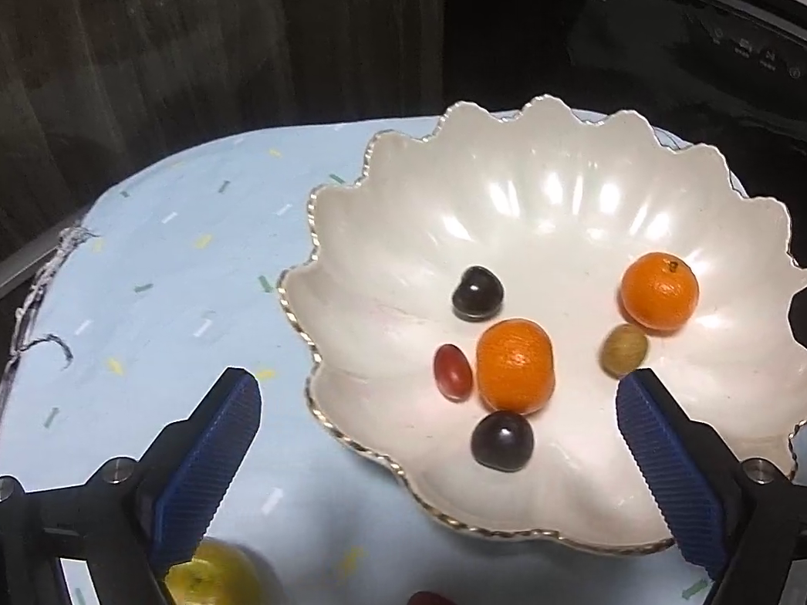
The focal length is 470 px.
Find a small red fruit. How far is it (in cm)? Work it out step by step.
Pixel: (451, 373)
Endpoints: (447, 344), (458, 402)
Apparent size = √((458 - 447)² + (402 - 344)²) = 59 px
Actual size ≈ 2.9 cm
Depth = focal length × actual size / apparent size = 470 × 2.9 / 59 = 23.1 cm
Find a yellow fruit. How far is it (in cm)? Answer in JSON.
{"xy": [215, 589], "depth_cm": 12.7}
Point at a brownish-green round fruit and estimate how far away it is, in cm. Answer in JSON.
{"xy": [625, 349], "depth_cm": 21.7}
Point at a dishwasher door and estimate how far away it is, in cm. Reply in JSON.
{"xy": [675, 42], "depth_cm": 39.7}
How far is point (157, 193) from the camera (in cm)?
35.0
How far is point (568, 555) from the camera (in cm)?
17.2
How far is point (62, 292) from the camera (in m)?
0.264
